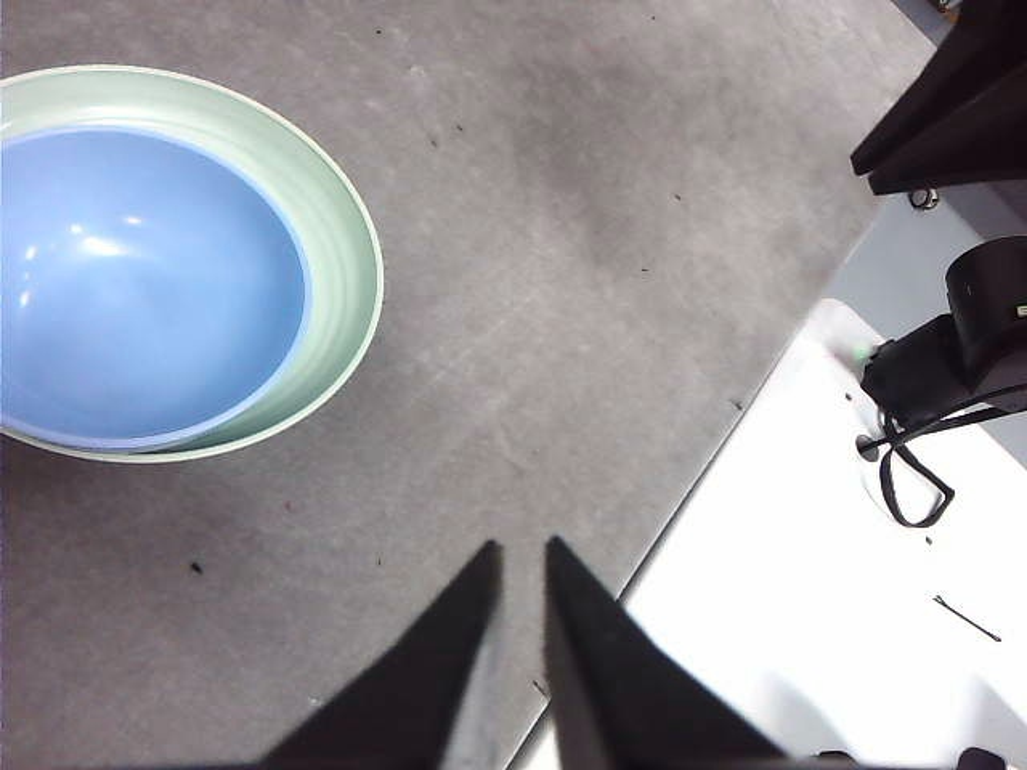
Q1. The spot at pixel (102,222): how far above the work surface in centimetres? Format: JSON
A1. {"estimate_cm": 3.7}

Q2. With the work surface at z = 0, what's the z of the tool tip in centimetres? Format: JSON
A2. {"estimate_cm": 21.5}

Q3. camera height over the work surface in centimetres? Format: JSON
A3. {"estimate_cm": 32.7}

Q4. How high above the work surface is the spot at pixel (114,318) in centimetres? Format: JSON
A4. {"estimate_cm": 2.1}

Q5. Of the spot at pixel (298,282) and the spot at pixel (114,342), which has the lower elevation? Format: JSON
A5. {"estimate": "spot at pixel (114,342)"}

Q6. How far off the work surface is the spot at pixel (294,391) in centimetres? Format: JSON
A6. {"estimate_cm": 4.5}

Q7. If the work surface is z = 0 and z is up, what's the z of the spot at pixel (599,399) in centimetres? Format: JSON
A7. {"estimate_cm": 0.0}

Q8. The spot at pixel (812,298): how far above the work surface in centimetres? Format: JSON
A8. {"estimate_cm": 0.0}

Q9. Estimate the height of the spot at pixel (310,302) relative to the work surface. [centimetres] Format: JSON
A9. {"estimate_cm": 5.4}

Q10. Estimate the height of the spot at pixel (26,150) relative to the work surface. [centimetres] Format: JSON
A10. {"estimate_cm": 6.2}

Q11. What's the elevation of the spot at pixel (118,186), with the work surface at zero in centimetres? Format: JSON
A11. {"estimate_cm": 4.7}

